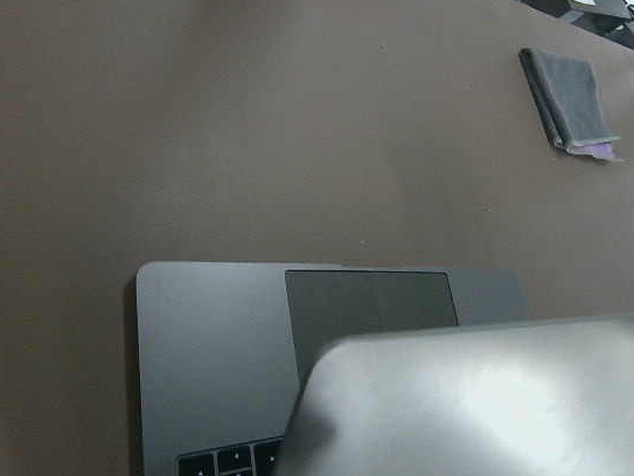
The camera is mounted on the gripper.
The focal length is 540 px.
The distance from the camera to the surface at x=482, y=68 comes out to 53.8 cm.
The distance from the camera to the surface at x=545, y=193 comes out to 52.5 cm.
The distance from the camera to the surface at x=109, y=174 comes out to 28.7 cm.
